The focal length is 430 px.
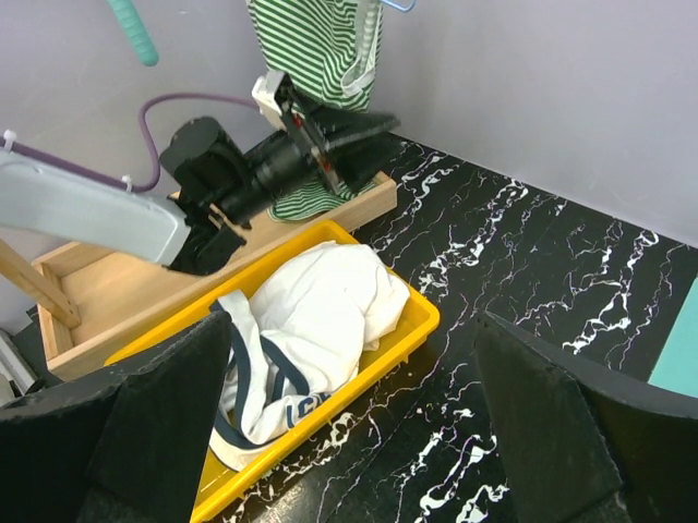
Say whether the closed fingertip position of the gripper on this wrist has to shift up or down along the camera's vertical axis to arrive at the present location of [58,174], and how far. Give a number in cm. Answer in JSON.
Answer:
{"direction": "up", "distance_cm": 9.0}

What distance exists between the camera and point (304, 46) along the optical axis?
57.6cm

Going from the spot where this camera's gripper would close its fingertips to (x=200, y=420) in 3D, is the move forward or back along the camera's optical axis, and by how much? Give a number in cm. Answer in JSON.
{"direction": "back", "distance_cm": 2.8}

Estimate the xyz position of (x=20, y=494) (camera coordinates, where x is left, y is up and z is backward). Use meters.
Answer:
(0.046, -0.032, -0.059)

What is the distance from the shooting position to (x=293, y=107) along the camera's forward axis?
16.01 inches

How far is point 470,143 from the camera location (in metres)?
0.777

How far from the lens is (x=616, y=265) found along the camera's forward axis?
2.043ft

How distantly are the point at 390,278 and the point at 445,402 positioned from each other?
0.168 meters

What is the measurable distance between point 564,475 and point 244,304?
0.468 metres

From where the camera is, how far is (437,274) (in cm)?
64.9

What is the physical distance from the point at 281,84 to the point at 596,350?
1.636ft

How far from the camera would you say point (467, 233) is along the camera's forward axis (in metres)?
0.693

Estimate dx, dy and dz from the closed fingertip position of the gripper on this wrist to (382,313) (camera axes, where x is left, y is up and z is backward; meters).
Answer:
(-0.039, -0.041, -0.401)

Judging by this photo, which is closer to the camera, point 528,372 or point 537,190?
point 528,372

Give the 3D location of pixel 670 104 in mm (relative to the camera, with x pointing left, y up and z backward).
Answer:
(-401, 205, -534)

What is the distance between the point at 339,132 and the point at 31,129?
49.8 centimetres

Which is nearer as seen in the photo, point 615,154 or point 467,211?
point 615,154

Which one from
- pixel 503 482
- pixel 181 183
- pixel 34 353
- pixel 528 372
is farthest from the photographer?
pixel 34 353

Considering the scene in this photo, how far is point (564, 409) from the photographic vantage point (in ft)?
0.275

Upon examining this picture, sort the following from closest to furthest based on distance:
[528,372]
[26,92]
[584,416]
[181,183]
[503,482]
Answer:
1. [584,416]
2. [528,372]
3. [181,183]
4. [503,482]
5. [26,92]

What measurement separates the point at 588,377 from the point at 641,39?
59.7 centimetres

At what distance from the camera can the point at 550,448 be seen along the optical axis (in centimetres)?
9.0

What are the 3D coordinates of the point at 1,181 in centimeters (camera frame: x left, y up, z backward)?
(24.6, 5.9, -29.5)

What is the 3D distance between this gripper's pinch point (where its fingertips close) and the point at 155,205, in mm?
314

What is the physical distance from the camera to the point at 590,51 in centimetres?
55.1

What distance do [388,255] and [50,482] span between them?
24.86 inches

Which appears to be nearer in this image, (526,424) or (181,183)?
(526,424)
